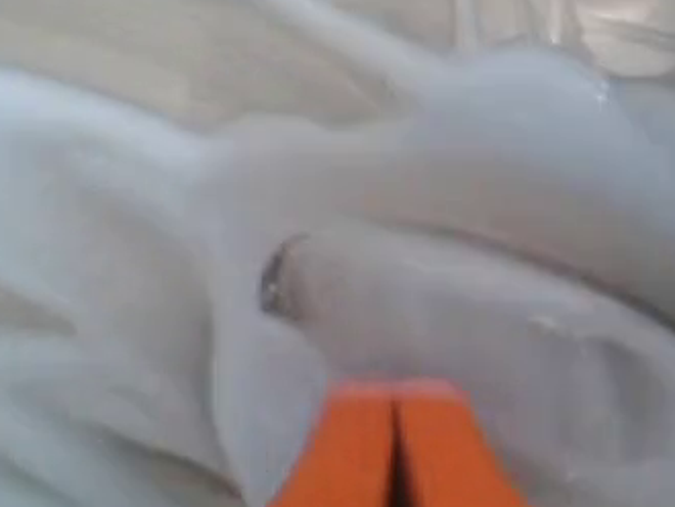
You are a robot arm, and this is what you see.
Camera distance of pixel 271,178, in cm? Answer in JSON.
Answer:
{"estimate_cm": 11.4}
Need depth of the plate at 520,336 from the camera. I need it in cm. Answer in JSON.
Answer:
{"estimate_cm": 11.6}
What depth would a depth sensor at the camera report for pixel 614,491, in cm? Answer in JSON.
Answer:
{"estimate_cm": 12.0}
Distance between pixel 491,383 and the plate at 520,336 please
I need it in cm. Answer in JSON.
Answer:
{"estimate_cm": 0.7}
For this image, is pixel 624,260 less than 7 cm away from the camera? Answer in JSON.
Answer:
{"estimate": false}
